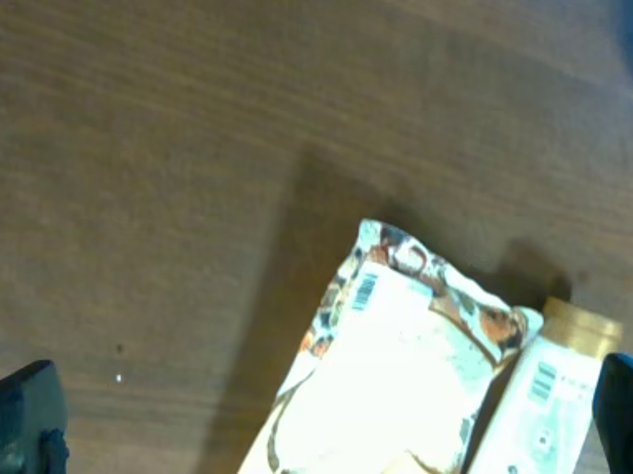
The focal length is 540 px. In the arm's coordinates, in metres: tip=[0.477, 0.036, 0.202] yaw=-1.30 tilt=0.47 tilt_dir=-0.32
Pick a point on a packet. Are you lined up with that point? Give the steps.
Packet: at (415, 337)
Spot straight below the gripper: (228, 230)
Error right in the picture ≈ 0.103 m
Error up in the picture ≈ -0.061 m
Picture right, in the arm's axes = (cos(yaw), sin(yaw)) = (cos(-1.30), sin(-1.30)) = (0.267, -0.964)
Picture up, in the arm's axes = (-sin(yaw), cos(yaw)) = (0.964, 0.267)
Move = error right × picture right + error up × picture up = 0.103 × (0.267, -0.964) + (-0.061) × (0.964, 0.267) = (-0.031, -0.116) m
New position = tip + move = (0.477, 0.036) + (-0.031, -0.116) = (0.446, -0.080) m
Length of the move = √((-0.031)² + (-0.116)²) = 0.120 m
Lined up (within 0.02 m)? 0.120 ≥ 0.02, so no
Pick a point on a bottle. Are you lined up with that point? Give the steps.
Bottle: at (528, 451)
Spot straight below the gripper: (228, 230)
Error right in the picture ≈ 0.176 m
Error up in the picture ≈ -0.136 m
Picture right, in the arm's axes = (cos(yaw), sin(yaw)) = (cos(-1.30), sin(-1.30)) = (0.267, -0.964)
Picture up, in the arm's axes = (-sin(yaw), cos(yaw)) = (0.964, 0.267)
Move = error right × picture right + error up × picture up = 0.176 × (0.267, -0.964) + (-0.136) × (0.964, 0.267) = (-0.084, -0.206) m
New position = tip + move = (0.477, 0.036) + (-0.084, -0.206) = (0.393, -0.170) m
Length of the move = √((-0.084)² + (-0.206)²) = 0.222 m
Lined up (within 0.02 m)? 0.222 ≥ 0.02, so no
